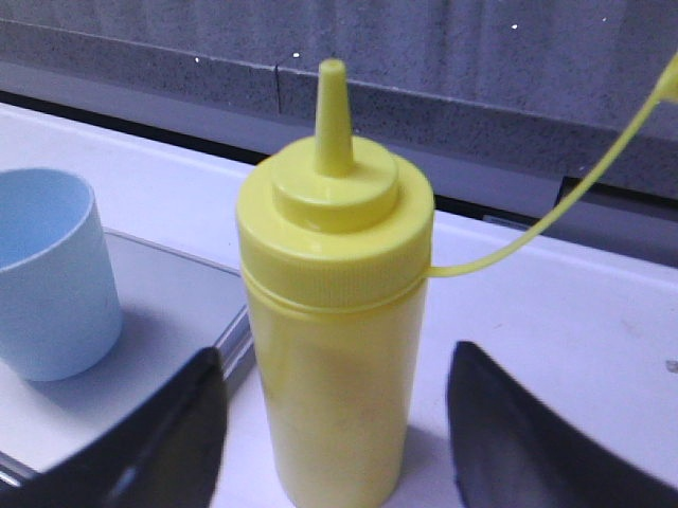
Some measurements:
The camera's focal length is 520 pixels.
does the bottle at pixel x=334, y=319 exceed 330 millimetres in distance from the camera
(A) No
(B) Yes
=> (A)
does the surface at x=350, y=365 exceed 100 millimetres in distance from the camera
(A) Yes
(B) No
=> (A)
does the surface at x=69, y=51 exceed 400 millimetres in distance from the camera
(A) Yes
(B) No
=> (A)
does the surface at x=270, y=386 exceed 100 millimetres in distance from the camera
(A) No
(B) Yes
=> (B)
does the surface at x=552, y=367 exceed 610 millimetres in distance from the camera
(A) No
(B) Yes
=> (A)
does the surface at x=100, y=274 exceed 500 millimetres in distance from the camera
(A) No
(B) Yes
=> (A)
